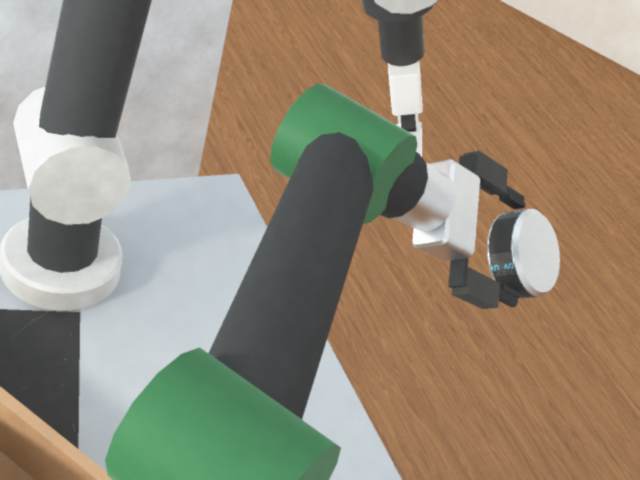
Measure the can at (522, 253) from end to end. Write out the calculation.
Physical size ≈ 8.3 cm
Endpoints: (518, 210), (528, 297)
Size in the image = √((528 - 518)² + (297 - 210)²) = 88 px
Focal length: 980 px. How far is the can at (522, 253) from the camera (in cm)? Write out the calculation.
Distance = focal length × physical size / size in the image = 980 × 8.3 / 88 = 92.4 cm
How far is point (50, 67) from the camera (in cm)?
95.1
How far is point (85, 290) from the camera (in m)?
1.08
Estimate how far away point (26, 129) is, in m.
1.00
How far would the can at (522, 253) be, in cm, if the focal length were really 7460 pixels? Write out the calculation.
Distance = focal length × physical size / size in the image = 7460 × 8.3 / 88 = 703.6 cm
